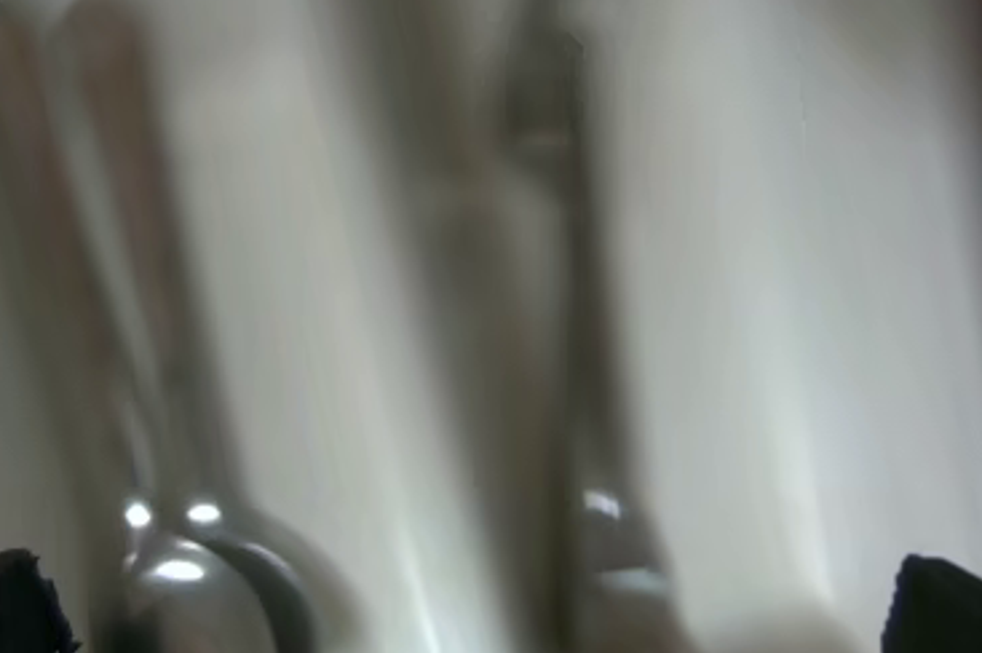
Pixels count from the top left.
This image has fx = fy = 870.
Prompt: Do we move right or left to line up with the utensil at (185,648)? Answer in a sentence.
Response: The side of the gripper that the utensil at (185,648) is on is the left.

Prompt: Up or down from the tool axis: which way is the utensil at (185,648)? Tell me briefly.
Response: It's down in the gripper's frame.

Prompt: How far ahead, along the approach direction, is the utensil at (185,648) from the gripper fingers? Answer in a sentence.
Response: The utensil at (185,648) lies ahead of the gripper tips, along the gripper axis, by 0.087 m.

